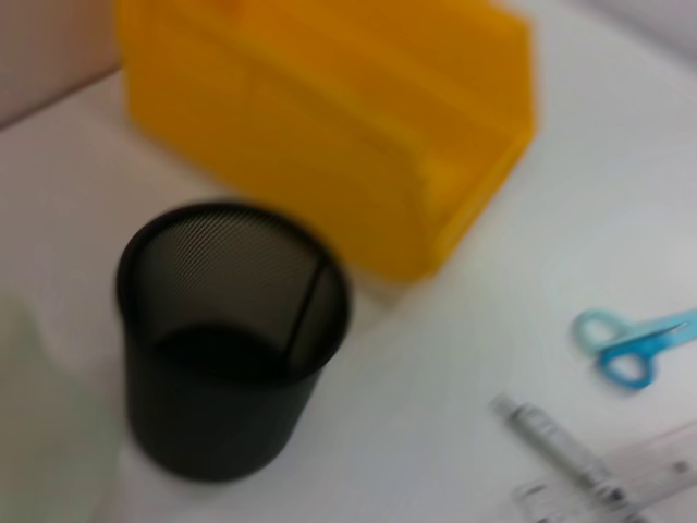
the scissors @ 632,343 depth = 39.9 cm
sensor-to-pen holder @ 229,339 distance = 32.8 cm
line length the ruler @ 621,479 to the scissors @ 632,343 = 8.8 cm
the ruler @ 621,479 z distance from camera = 34.7 cm
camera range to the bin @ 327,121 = 31.1 cm
